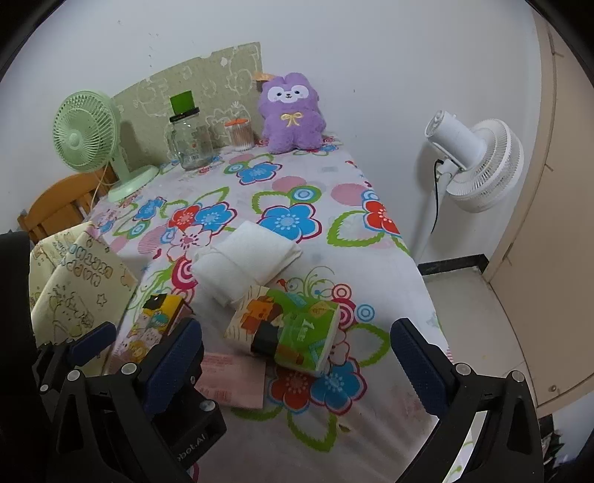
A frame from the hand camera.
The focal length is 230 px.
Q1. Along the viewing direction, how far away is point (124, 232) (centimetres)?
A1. 32.4 cm

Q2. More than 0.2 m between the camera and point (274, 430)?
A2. No

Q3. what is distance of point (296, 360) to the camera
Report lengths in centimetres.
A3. 13.3 cm

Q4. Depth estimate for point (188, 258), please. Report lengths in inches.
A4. 9.8 in

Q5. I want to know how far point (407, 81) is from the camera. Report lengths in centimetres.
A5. 44.0 cm

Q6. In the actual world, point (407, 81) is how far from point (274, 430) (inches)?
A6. 29.6 in

